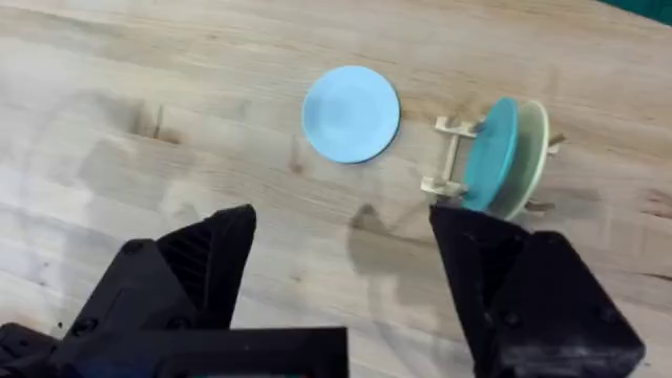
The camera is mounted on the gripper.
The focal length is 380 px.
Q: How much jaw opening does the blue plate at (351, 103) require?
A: Around 11.3 cm across.
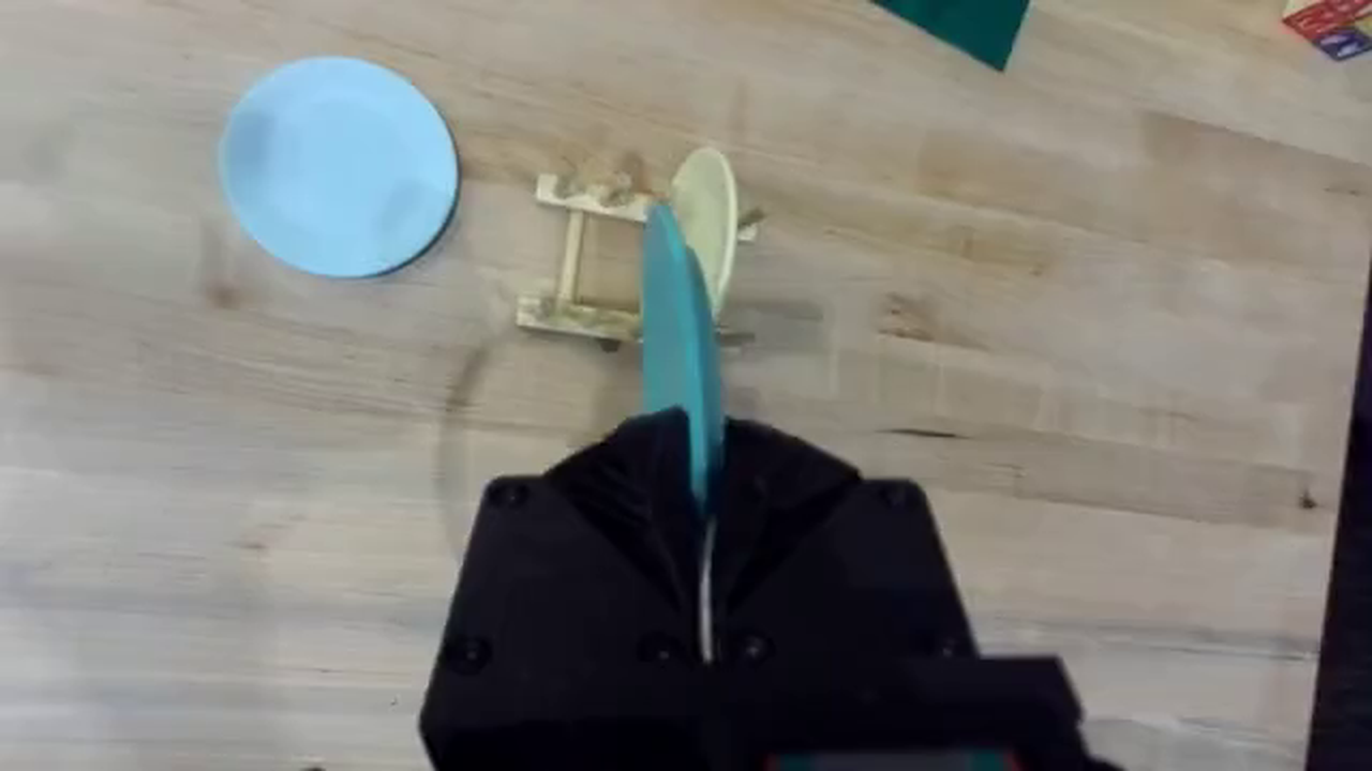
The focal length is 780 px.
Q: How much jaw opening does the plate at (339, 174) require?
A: Around 11.6 cm across.
